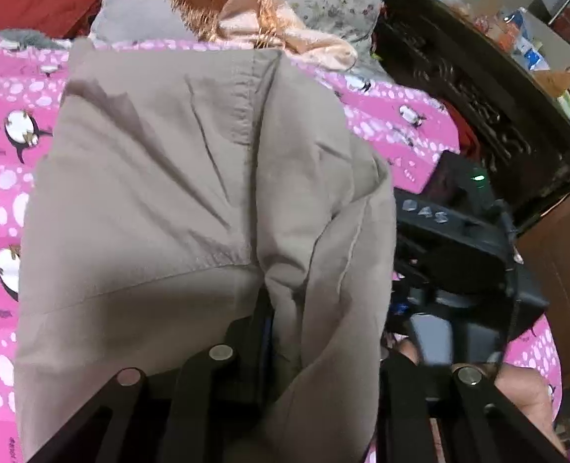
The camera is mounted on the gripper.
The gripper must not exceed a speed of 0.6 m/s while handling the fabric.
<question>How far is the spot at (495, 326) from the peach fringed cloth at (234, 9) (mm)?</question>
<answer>About 592 mm.</answer>
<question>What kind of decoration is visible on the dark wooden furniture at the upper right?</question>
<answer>Carved ornamental relief</answer>
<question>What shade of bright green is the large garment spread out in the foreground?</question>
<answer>It is greyish beige, not green.</answer>
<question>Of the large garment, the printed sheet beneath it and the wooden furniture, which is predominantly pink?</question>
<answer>Sheet</answer>
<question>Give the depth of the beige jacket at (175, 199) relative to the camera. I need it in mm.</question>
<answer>I'd say 138 mm.</answer>
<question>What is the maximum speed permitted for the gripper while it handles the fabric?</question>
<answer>The maximum permitted speed is 0.6 m/s.</answer>
